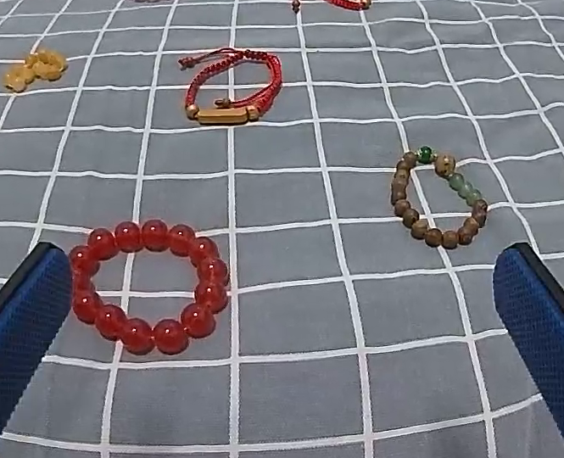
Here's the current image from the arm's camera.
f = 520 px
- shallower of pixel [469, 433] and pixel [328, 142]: Pixel [469, 433]
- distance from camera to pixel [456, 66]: 33.5 cm
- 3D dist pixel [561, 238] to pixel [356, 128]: 13.3 cm
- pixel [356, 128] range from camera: 29.9 cm
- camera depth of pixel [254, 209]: 26.2 cm
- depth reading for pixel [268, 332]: 21.5 cm
